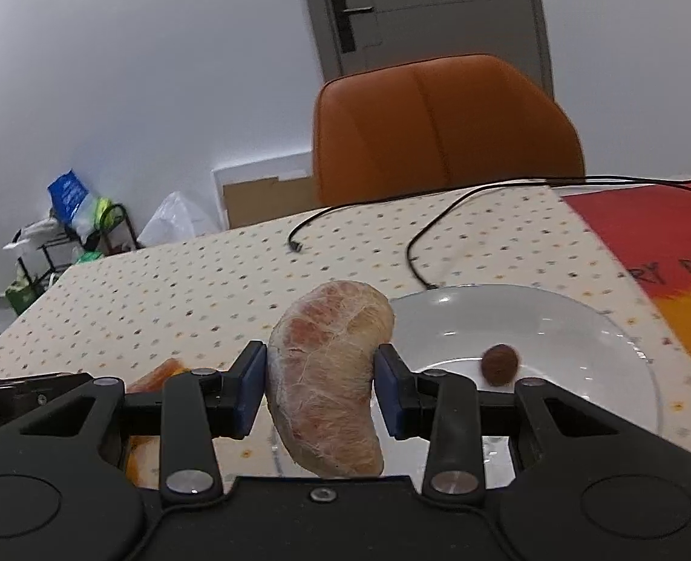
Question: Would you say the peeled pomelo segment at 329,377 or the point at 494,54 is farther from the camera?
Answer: The point at 494,54

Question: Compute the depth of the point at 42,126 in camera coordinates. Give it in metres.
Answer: 1.7 m

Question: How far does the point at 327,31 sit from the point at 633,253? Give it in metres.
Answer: 1.5 m

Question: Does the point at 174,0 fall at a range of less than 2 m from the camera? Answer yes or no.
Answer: Yes

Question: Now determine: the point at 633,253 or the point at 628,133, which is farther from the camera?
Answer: The point at 628,133

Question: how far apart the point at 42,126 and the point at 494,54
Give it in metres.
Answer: 2.0 m

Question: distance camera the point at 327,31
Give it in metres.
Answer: 1.5 m

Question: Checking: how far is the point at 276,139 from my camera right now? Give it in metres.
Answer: 1.7 m

